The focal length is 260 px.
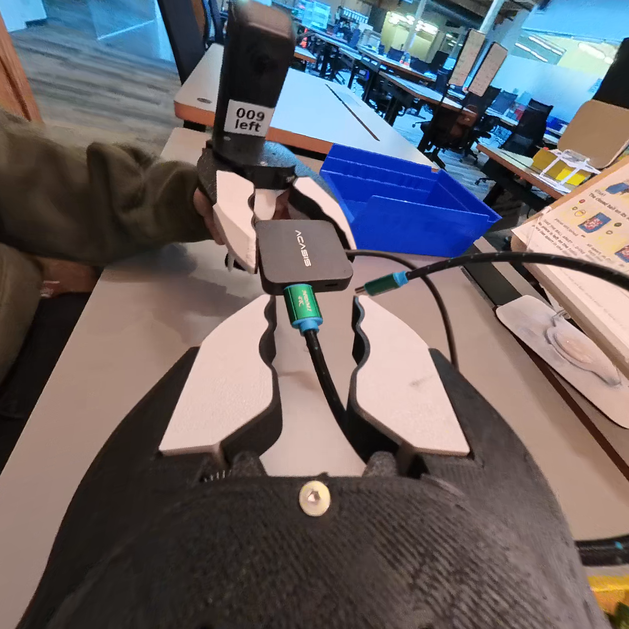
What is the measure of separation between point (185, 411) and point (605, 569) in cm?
38.9

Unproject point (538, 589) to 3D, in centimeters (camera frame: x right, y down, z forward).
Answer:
(3.4, 4.2, 4.0)

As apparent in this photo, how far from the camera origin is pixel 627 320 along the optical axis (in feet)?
0.977

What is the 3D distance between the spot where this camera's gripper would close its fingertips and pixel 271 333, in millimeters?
50

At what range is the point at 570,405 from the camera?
1.182 ft

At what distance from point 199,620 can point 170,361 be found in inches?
9.71

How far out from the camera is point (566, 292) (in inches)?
13.52

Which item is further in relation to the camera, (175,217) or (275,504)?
(175,217)

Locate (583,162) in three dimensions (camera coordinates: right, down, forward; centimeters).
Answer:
(145.9, -82.2, 142.9)

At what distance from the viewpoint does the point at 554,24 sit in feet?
15.210

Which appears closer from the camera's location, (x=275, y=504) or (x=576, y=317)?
(x=275, y=504)

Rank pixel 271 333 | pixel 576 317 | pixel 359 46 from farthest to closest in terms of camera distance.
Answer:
pixel 359 46 > pixel 576 317 > pixel 271 333

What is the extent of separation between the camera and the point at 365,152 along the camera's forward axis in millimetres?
540

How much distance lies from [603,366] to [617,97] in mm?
1755

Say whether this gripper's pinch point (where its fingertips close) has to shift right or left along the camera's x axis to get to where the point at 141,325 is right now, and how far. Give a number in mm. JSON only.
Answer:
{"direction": "left", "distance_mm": 176}

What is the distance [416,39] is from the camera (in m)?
4.951

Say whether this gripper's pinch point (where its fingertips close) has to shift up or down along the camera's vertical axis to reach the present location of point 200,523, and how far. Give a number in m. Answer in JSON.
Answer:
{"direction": "down", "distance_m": 0.045}

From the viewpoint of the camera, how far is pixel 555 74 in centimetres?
455.0

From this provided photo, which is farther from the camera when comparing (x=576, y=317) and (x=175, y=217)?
(x=576, y=317)

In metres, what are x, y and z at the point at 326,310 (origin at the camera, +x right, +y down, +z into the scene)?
(0.016, -0.005, 0.354)

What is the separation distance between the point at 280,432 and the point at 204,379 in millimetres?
28

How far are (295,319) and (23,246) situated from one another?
32.7 centimetres

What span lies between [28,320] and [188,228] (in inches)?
6.53

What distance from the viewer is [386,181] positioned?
0.594m

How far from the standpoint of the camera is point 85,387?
0.718 ft

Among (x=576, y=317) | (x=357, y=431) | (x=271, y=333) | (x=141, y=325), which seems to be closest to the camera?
(x=357, y=431)

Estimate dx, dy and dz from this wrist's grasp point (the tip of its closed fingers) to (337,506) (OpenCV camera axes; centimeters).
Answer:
(0.4, 4.4, -9.6)
